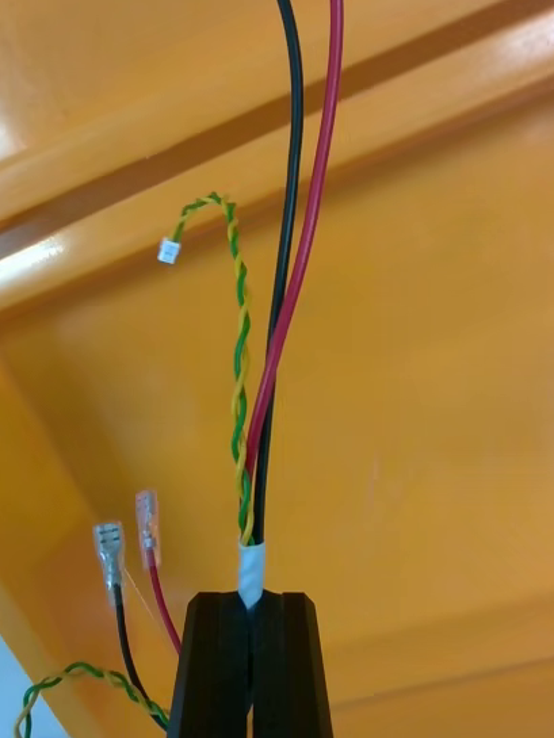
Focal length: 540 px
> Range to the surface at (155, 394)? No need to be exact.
24cm.
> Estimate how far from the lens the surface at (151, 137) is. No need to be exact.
15cm.
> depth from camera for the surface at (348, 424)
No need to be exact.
25cm.
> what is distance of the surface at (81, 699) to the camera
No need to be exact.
23cm.
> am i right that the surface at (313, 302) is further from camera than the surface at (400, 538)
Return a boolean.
False
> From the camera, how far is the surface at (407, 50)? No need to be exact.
14cm.
